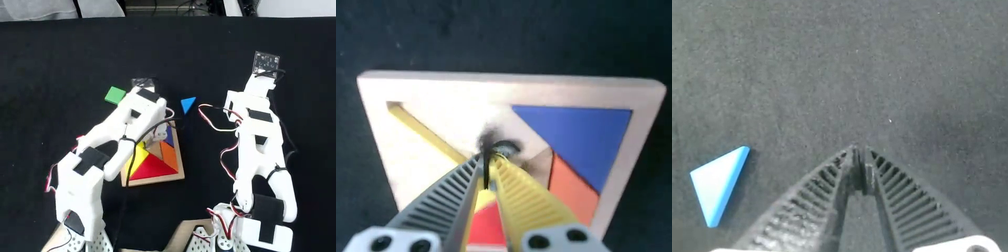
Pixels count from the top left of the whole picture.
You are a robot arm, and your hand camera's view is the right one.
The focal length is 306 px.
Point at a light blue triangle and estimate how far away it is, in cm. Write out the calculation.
Location: (719, 183)
Opposite edges: (691, 171), (733, 189)
Span in pixels = √((733 - 691)² + (189 - 171)²) = 46 px
Real span ≈ 2.6 cm
Distance from the camera = focal length · real span / span in pixels = 306 · 2.6 / 46 = 17.3 cm
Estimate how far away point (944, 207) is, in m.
0.092
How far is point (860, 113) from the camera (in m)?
0.184
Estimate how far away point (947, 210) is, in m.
0.091
